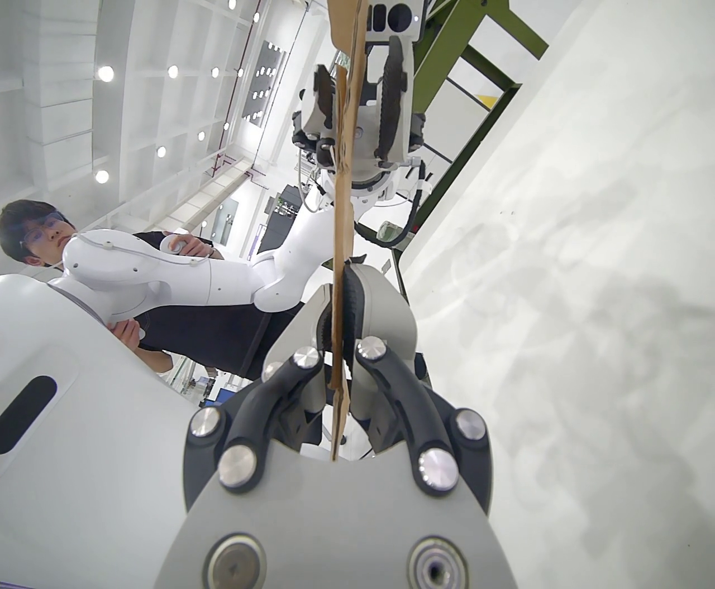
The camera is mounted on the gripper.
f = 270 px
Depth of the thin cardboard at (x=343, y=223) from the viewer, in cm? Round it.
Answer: 12 cm.
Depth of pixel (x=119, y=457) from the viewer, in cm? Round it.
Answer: 24 cm.
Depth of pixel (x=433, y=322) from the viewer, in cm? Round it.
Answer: 49 cm.
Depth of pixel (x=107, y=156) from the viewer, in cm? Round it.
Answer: 379 cm.
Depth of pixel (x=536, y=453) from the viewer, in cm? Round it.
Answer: 25 cm.
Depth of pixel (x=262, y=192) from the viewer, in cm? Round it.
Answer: 628 cm.
